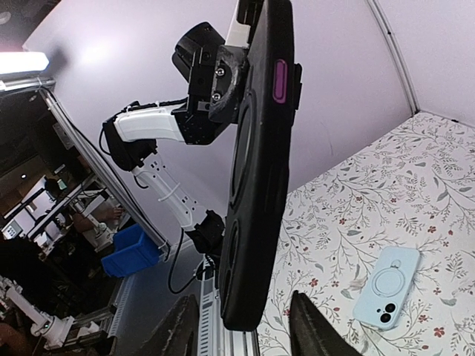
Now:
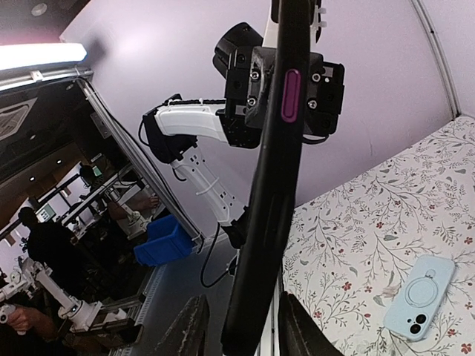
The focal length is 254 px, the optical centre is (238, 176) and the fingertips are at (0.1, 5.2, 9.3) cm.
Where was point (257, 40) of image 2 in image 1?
[219, 40]
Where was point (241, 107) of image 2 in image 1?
[203, 103]
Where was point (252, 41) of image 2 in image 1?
[214, 41]
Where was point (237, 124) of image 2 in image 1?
[193, 121]
